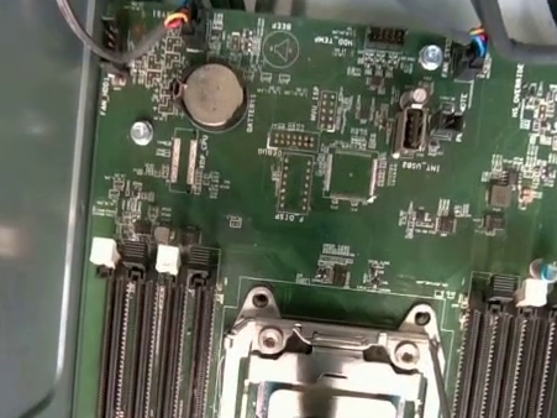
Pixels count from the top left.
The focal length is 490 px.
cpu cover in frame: Y
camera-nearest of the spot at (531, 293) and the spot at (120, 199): spot at (531, 293)
